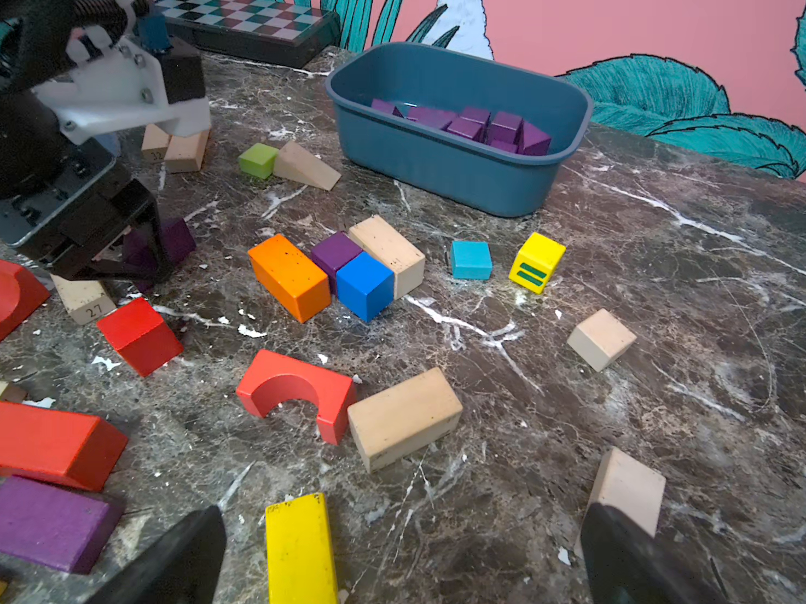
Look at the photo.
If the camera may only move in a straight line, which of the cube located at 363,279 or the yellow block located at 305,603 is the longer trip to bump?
the cube

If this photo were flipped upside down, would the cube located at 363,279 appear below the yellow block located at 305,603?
yes

